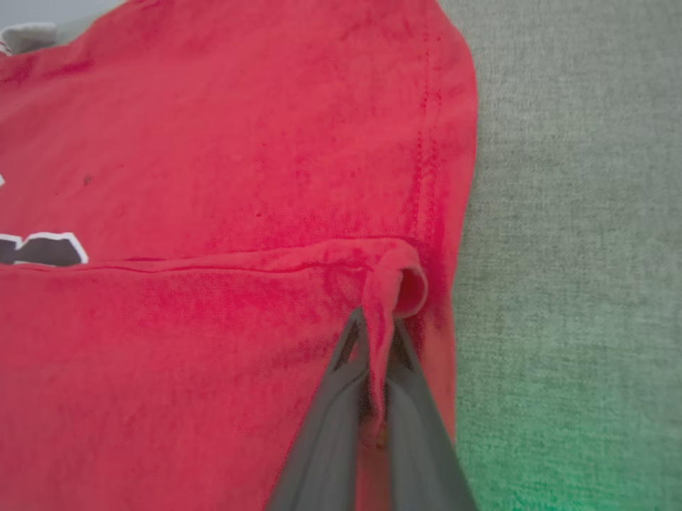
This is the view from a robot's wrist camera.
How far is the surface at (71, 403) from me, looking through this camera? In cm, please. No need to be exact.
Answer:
Approximately 12 centimetres.
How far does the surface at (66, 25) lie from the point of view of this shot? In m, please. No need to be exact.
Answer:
Approximately 0.26 metres.
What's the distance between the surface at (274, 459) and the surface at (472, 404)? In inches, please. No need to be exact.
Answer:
Approximately 2 inches.
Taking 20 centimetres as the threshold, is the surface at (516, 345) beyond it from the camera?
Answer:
Nope.
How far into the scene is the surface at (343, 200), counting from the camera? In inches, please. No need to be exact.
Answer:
Approximately 5 inches.
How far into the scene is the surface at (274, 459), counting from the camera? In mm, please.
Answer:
Approximately 97 millimetres.
